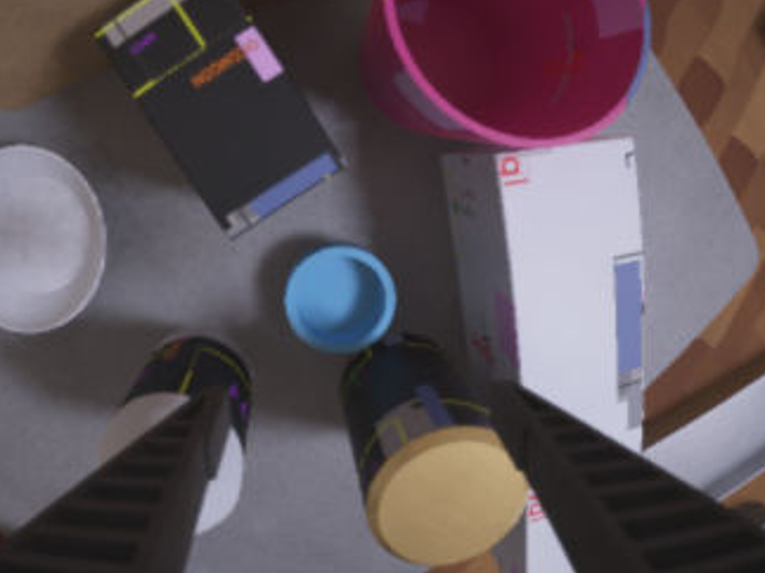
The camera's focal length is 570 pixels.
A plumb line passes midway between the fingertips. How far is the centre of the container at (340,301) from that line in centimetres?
0.6 cm

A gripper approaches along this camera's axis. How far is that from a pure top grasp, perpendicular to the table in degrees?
16°

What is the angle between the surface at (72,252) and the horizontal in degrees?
1°

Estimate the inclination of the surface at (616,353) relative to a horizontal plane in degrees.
0°

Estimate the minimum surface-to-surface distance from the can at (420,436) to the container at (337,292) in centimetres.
0.6 cm

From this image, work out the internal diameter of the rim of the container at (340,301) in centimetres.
4.6 cm

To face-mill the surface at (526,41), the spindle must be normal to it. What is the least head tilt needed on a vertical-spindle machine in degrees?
86°

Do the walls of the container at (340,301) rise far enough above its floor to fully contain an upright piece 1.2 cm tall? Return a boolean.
true

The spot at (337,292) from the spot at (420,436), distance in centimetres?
11.8 cm

